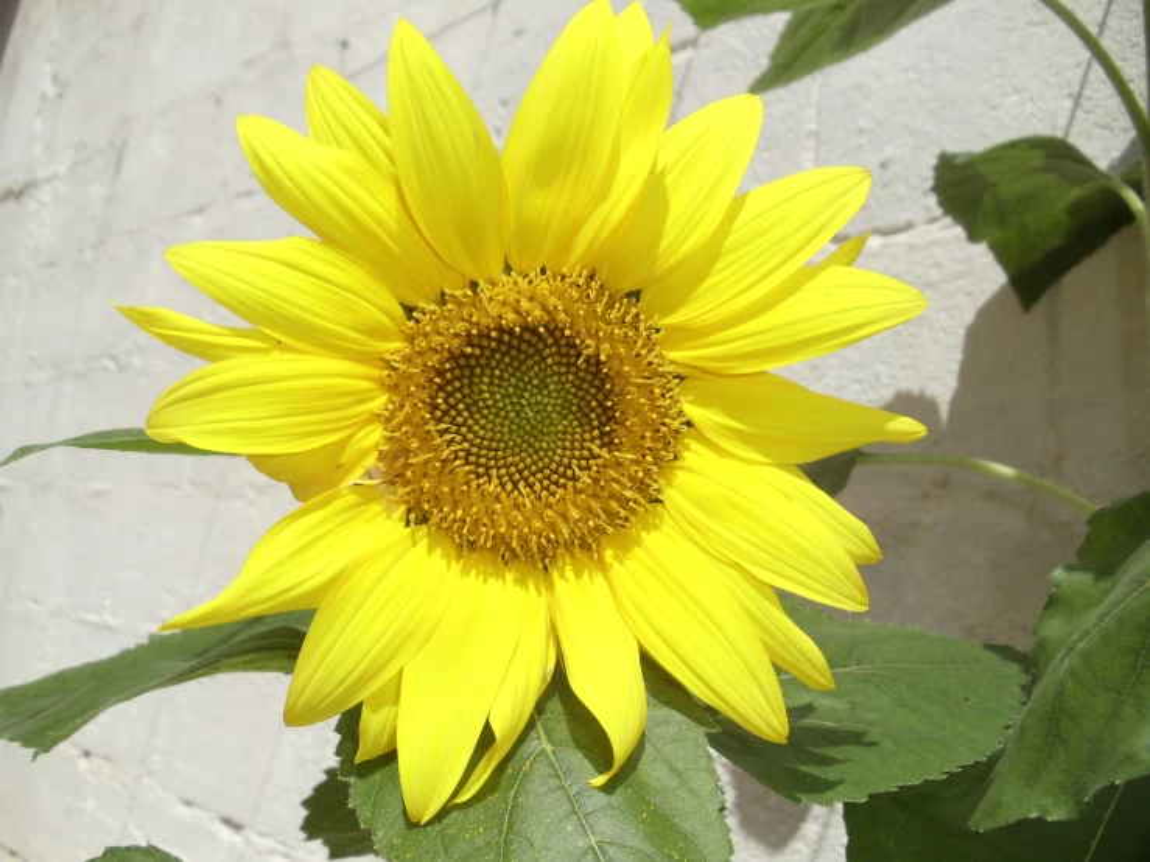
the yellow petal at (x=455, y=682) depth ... 33.1 cm
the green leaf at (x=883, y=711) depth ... 37.0 cm
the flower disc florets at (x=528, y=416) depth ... 37.2 cm
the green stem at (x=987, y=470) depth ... 42.8 cm
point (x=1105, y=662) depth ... 32.3 cm
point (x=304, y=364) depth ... 32.8 cm
